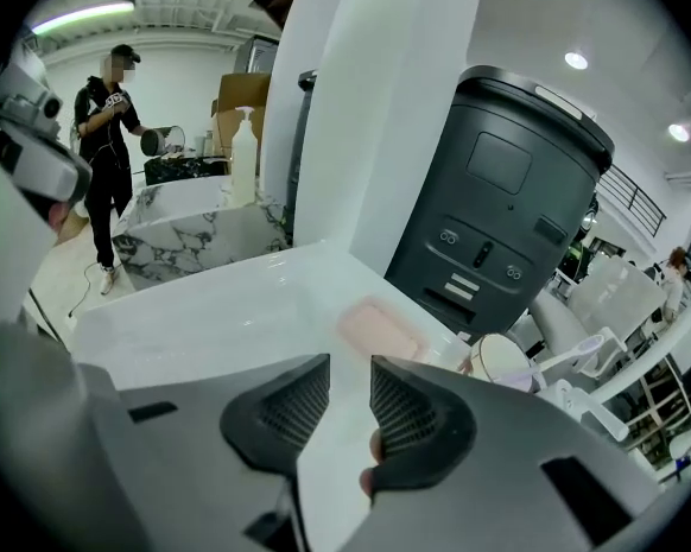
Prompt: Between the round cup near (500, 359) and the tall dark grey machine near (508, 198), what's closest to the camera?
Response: round cup

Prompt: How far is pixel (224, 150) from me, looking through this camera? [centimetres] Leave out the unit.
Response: 88.8

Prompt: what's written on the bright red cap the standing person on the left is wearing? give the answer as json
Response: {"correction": "the cap isn't bright red, it's black", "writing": "none that can be made out"}

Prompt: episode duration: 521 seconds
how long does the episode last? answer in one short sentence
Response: the episode lasts 521 seconds.

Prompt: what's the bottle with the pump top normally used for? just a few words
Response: dispensing liquid like soap or lotion

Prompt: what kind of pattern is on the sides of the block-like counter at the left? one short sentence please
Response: it has a white marble look with dark grey veins.

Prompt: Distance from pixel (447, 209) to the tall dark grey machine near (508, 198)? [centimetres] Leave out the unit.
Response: 17.4

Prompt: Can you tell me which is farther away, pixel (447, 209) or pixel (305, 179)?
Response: pixel (447, 209)

